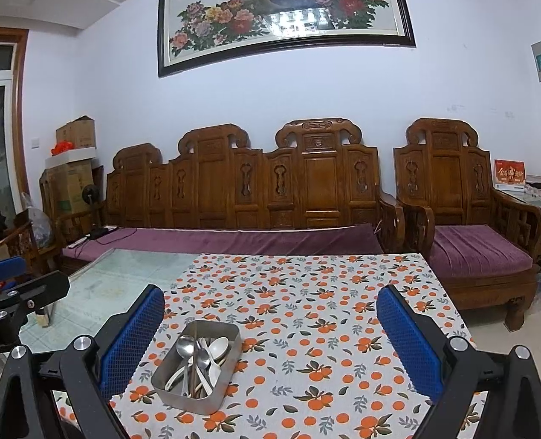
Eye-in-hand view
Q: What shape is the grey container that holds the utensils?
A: It is rectangular with rounded corners.
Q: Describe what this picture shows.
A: Two gripper arms with blue pads reach over a table with a patterned cloth and a grey tray of utensils, with carved wooden seats and a framed flower picture behind.
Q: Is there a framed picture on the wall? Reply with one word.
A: Yes
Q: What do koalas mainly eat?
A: Koalas mainly eat eucalyptus leaves.
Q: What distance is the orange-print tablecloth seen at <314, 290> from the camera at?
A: 2.4 feet
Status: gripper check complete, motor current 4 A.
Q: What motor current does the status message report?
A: The motor current is 4 A.
